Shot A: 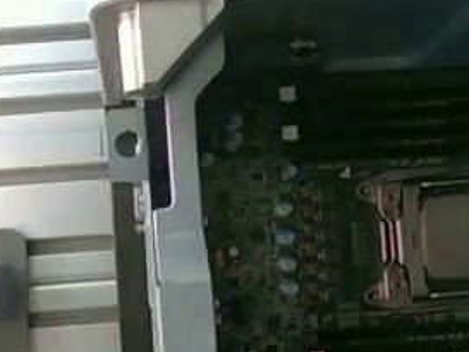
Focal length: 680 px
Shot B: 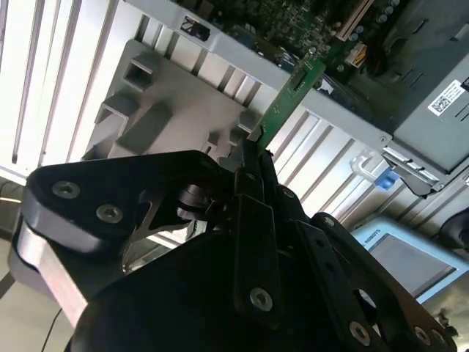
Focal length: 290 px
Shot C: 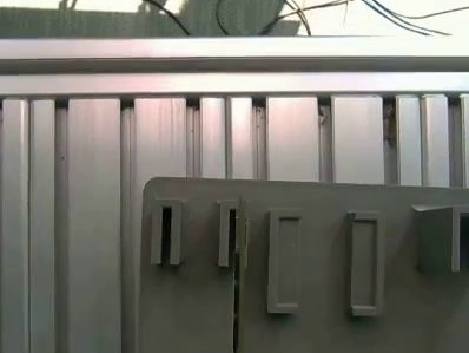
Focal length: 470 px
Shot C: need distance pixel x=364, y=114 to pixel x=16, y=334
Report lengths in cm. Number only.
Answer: 24.8
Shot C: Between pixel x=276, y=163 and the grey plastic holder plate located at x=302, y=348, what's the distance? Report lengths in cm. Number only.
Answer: 11.0
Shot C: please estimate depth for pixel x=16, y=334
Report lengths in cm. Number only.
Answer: 26.1
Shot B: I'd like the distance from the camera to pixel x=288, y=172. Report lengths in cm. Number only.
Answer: 44.7
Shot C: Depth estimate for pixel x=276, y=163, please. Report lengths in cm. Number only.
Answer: 28.4
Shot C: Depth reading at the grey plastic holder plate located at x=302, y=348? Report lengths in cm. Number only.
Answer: 26.4
